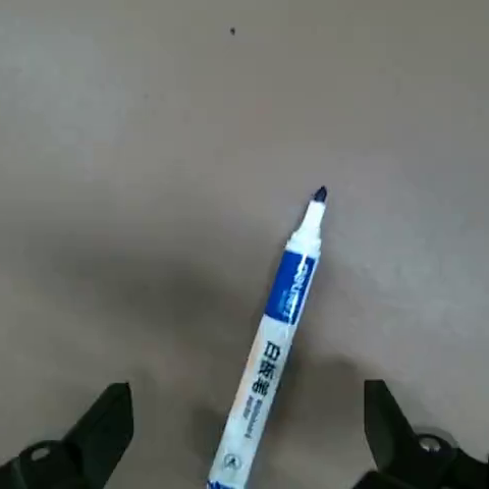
Input: What distance lies between the marker and the tips of the gripper? Round it. Answer in a sentence.
Output: Distance is 2 centimeters.
